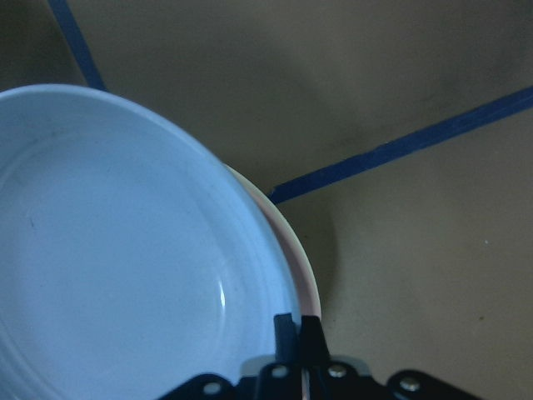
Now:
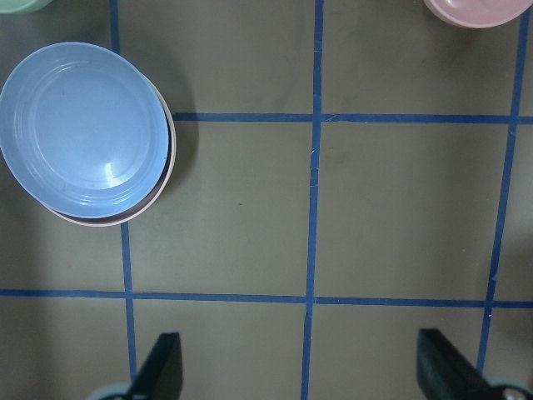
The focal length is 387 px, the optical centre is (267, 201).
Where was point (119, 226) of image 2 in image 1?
out of view
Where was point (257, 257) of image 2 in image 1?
out of view
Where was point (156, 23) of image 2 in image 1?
[165, 22]
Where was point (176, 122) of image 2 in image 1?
[284, 206]
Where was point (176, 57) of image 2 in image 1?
[232, 72]
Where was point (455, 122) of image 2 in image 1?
out of view
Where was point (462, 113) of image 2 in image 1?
out of view
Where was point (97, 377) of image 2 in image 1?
out of view
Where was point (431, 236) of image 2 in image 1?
out of view
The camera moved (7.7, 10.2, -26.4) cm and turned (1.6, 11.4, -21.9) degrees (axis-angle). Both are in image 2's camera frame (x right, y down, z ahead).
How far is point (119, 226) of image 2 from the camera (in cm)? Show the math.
Match in image 1: out of view, so can't triangulate
Estimated depth ~ 50.6 cm
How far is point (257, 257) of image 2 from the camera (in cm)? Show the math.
Match in image 1: out of view, so can't triangulate
Estimated depth ~ 50.9 cm
